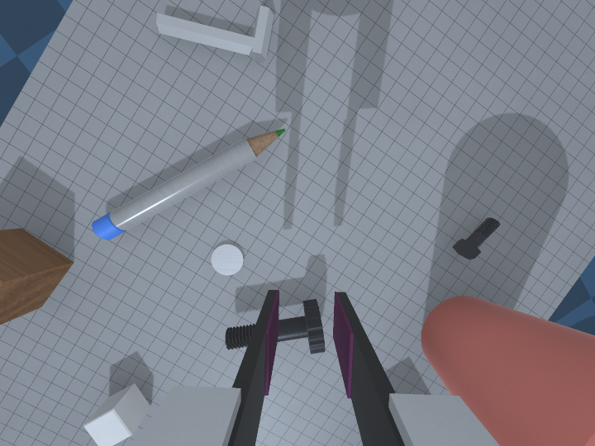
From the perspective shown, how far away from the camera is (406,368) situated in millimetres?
156

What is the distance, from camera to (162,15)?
0.394ft

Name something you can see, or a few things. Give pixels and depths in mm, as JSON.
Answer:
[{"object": "coin", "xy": [227, 259], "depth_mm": 140}, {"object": "hex key", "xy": [223, 37], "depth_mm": 123}, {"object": "cup", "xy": [515, 372], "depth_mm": 91}, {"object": "bolt", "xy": [287, 329], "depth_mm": 128}, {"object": "marker", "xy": [183, 185], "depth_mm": 124}, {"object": "block", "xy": [117, 416], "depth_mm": 127}]

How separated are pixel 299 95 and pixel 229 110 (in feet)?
0.140

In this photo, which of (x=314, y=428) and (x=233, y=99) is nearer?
(x=233, y=99)

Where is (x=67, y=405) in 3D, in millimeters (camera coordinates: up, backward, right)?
(-116, -145, -146)

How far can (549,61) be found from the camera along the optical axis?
143 millimetres

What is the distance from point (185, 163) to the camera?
13.6 centimetres

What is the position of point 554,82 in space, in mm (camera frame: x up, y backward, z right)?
(89, -144, 162)

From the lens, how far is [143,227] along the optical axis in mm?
138

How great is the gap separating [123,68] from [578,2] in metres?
0.277

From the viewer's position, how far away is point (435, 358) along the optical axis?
13.5 centimetres

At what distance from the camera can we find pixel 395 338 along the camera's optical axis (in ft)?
0.503

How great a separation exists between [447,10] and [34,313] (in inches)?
12.20

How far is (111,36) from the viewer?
0.418 feet

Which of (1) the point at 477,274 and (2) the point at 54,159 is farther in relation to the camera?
(1) the point at 477,274
